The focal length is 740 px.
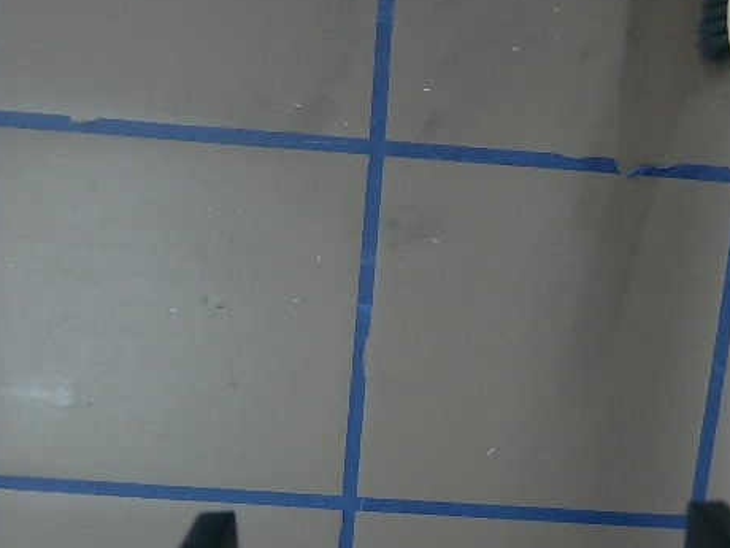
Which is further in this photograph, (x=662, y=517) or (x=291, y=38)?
(x=662, y=517)

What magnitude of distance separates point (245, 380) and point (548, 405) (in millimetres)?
201

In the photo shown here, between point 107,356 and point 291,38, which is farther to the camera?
point 107,356

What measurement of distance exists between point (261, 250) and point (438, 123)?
5.43 inches

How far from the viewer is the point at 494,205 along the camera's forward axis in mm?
464

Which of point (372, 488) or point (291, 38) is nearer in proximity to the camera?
point (291, 38)

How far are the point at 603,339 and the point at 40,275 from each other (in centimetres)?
36.5

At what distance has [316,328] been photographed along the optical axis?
481mm

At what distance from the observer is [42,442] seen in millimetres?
499

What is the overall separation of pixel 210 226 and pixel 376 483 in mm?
203

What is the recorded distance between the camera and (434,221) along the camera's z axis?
46.7cm

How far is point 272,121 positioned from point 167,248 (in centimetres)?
10.5

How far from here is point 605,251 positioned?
468mm

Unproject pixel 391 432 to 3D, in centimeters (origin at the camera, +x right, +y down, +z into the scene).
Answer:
(1.8, 10.6, 49.3)

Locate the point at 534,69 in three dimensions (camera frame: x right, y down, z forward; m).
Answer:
(0.104, -0.127, 0.448)

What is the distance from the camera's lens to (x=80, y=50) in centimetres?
45.2

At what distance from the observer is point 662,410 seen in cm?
48.6

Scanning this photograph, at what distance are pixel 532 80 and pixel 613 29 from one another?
2.28 inches

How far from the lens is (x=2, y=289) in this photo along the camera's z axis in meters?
0.481

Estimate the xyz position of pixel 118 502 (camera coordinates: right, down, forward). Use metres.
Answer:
(-0.165, 0.153, 0.506)

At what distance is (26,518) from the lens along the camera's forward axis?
50.9cm
